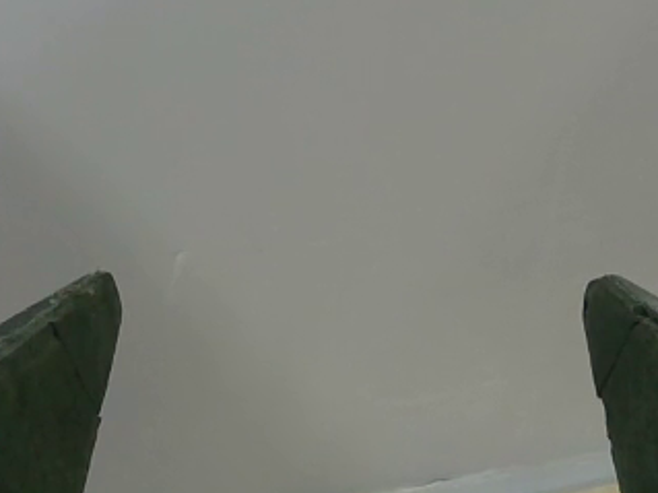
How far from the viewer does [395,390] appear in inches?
24.38

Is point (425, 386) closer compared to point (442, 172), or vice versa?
point (442, 172)

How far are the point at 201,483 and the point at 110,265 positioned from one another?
20.1cm

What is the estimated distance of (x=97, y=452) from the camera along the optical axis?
2.082 ft

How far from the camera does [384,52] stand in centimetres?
50.3

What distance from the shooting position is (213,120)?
0.521 m

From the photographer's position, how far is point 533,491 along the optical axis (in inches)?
25.00

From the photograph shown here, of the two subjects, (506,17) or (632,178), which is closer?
(506,17)

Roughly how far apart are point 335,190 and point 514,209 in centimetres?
12.5

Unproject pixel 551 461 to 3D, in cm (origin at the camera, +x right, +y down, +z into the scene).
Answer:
(17.7, 17.0, 64.8)

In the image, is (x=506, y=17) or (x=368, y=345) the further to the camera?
(x=368, y=345)

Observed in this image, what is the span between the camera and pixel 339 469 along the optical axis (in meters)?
0.651

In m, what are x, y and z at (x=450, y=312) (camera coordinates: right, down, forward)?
(0.089, 0.047, 0.590)

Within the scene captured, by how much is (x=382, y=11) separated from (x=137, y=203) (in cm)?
20.7

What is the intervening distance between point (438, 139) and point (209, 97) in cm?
15.2

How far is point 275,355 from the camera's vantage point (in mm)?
603

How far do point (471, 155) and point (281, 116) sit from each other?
0.424ft

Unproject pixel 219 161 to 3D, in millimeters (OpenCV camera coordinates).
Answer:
(-72, -57, 534)

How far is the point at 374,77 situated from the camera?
1.673 feet

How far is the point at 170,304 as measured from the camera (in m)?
0.580

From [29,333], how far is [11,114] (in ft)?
1.451

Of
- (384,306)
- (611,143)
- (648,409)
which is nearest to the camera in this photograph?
(648,409)

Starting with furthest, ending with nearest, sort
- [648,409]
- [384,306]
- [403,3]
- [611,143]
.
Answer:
[384,306], [611,143], [403,3], [648,409]
